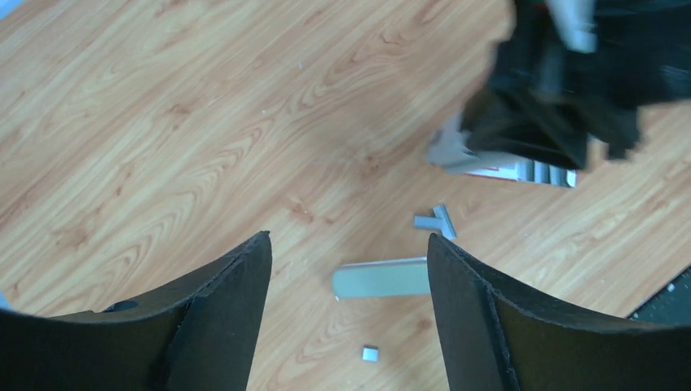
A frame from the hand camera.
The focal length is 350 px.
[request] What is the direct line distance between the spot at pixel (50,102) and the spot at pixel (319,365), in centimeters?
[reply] 43.1 centimeters.
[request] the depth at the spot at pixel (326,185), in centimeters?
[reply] 37.2 centimeters.
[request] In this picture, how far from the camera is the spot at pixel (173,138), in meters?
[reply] 0.392 meters.
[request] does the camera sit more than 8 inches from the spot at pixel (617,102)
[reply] Nope.
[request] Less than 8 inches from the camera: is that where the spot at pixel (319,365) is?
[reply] Nope.
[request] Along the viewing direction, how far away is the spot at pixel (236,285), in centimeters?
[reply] 10.2 centimeters.
